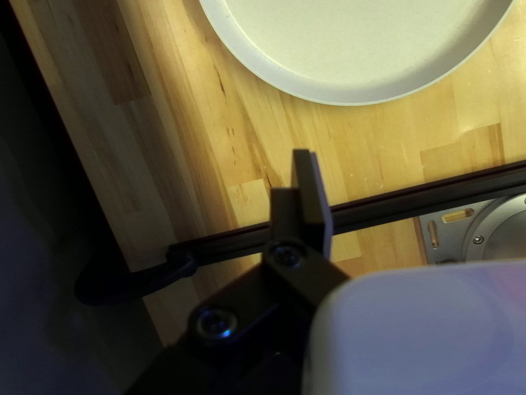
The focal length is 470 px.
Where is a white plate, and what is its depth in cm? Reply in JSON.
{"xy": [352, 1], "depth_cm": 36.0}
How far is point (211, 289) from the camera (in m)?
0.464
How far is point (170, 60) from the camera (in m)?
0.385
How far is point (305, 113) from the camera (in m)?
0.397
